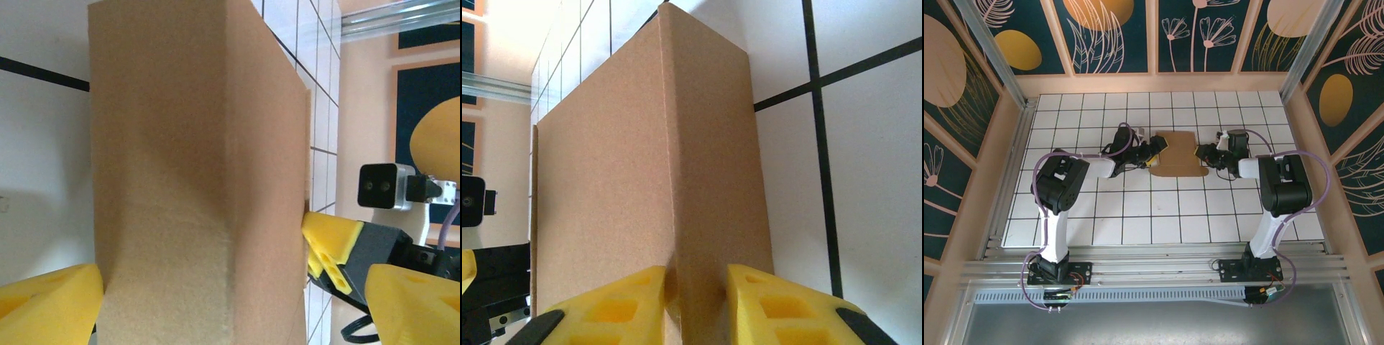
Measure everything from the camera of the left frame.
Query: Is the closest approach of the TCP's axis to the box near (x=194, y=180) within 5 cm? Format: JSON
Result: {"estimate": true}
